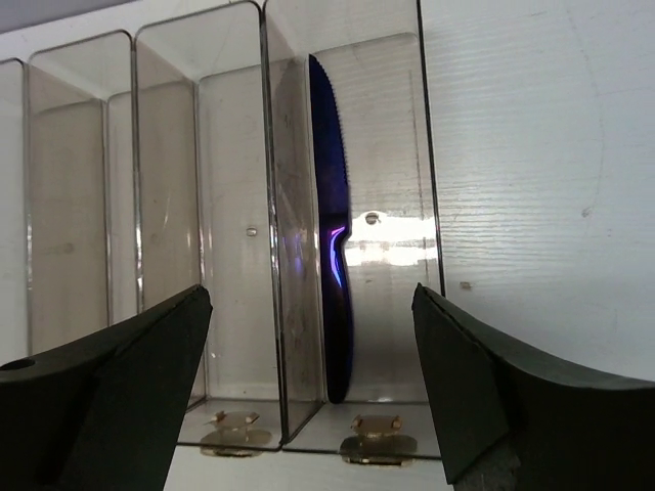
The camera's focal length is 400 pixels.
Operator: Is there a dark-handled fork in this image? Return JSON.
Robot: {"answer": false}
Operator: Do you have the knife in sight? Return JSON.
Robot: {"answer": true}
